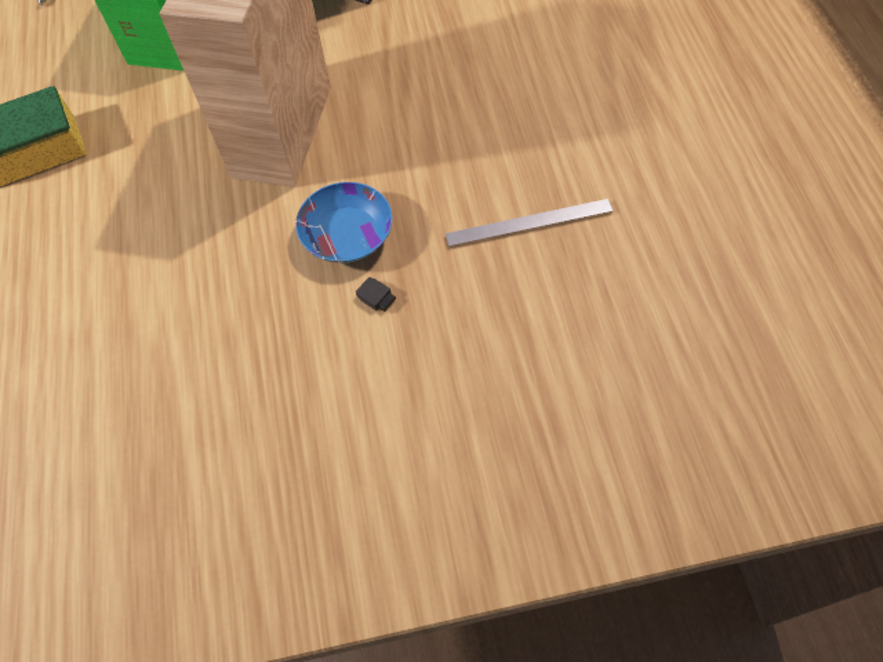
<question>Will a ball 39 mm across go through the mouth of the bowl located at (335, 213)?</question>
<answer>yep</answer>
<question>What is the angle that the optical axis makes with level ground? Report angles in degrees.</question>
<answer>~62°</answer>
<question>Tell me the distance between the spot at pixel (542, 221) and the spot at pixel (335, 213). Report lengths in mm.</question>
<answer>~179 mm</answer>
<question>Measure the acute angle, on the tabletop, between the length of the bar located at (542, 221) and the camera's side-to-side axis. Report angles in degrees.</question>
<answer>~13°</answer>
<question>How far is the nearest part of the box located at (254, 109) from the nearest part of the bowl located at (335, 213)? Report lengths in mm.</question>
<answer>~32 mm</answer>
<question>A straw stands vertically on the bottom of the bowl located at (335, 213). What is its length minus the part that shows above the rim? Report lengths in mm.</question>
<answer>~18 mm</answer>
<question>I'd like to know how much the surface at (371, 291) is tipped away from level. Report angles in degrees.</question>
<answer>~1°</answer>
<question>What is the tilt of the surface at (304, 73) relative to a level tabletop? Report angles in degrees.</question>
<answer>~90°</answer>
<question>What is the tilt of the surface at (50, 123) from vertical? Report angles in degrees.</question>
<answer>~88°</answer>
